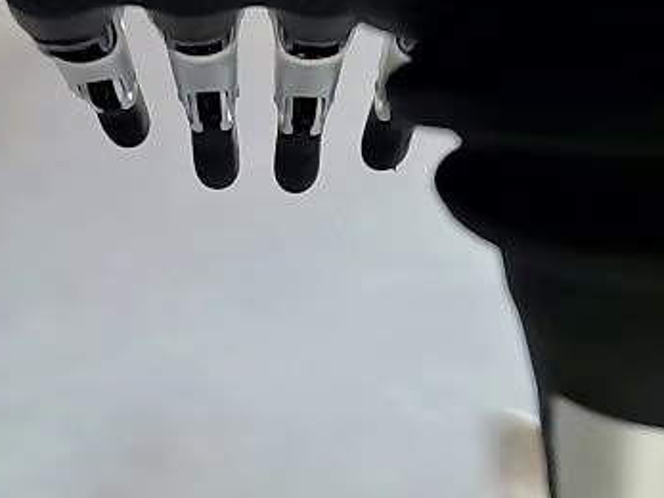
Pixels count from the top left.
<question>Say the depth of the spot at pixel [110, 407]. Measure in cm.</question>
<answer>About 49.3 centimetres.</answer>
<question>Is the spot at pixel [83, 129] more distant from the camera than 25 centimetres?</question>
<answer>Yes</answer>
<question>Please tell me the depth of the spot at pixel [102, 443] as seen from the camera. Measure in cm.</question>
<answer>48.0 centimetres.</answer>
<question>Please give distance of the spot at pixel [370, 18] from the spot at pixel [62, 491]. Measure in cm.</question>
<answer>It's about 50.8 centimetres.</answer>
